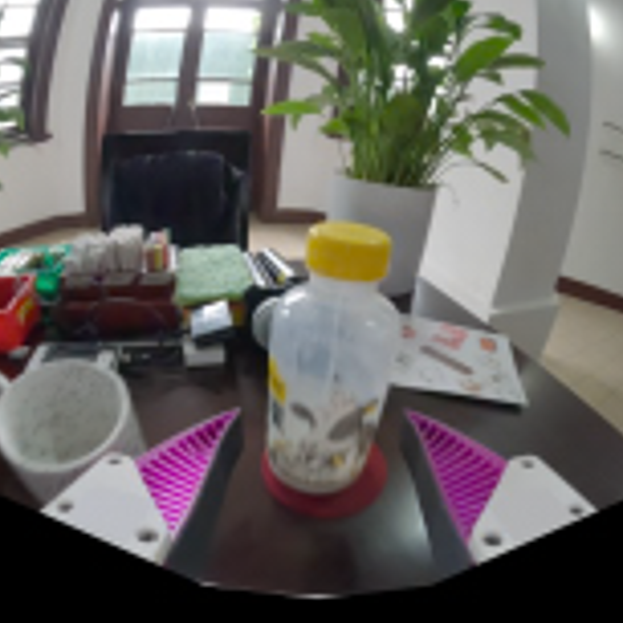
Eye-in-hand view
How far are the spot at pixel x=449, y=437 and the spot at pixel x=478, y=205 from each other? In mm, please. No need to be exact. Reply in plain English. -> It's about 1183 millimeters.
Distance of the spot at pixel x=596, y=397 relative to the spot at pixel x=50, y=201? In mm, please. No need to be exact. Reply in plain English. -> About 4274 millimeters.
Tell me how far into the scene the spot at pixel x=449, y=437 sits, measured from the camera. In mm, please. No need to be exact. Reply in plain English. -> It's 123 millimeters away.
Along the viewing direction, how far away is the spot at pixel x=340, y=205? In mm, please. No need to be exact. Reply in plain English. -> I'd say 452 millimeters.
